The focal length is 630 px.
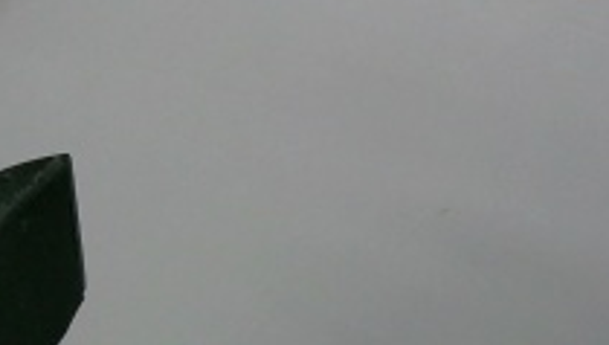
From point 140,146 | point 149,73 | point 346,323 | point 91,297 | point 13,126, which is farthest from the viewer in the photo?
point 149,73

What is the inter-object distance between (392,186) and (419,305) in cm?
6.1

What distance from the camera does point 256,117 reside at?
0.318m

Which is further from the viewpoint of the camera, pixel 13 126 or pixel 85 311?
pixel 13 126

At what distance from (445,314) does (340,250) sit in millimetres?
48

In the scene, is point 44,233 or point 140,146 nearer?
point 44,233

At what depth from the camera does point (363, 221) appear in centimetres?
26.0

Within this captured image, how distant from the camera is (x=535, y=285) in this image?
0.747 feet

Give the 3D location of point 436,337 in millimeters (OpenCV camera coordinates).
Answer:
(45, 56, 218)

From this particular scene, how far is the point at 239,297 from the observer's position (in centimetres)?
24.0

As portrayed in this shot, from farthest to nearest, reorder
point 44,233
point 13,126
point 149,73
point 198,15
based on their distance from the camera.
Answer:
point 198,15, point 149,73, point 13,126, point 44,233

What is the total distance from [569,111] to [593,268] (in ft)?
0.303

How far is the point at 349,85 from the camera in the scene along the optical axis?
1.077ft

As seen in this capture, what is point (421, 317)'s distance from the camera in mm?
224

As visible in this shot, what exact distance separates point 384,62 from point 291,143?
0.258ft

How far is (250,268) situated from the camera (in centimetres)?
25.0

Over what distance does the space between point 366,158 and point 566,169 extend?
3.38 inches

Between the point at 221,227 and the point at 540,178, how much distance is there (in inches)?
5.33

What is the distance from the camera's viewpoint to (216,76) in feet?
1.146

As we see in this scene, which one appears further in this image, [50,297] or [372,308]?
[372,308]

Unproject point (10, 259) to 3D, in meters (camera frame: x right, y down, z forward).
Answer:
(-0.035, 0.010, 0.076)

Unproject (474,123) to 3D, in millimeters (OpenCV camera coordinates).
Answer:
(80, -23, 295)

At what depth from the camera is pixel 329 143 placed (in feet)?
0.976
